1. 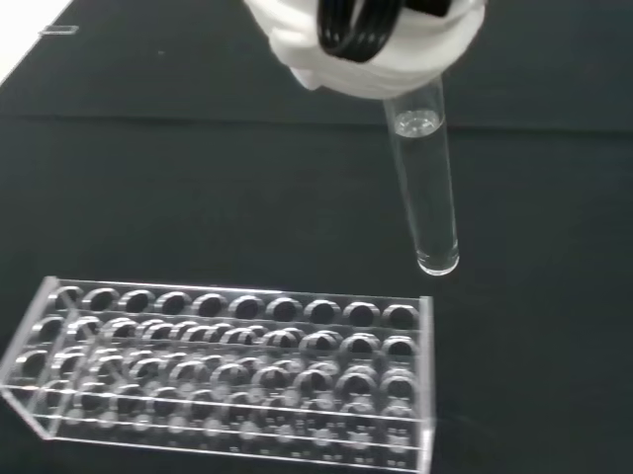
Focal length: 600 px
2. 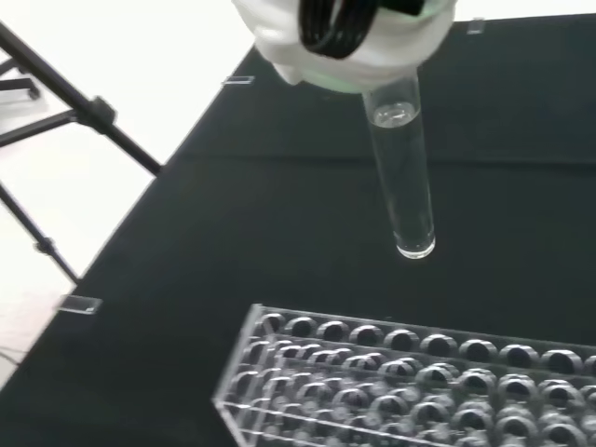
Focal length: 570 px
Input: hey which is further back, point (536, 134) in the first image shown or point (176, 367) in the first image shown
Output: point (536, 134) in the first image shown
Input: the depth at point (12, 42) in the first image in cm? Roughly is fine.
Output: 77 centimeters
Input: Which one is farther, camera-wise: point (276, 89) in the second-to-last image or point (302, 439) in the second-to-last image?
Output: point (276, 89) in the second-to-last image
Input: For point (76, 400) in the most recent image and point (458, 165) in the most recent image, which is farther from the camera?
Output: point (458, 165) in the most recent image
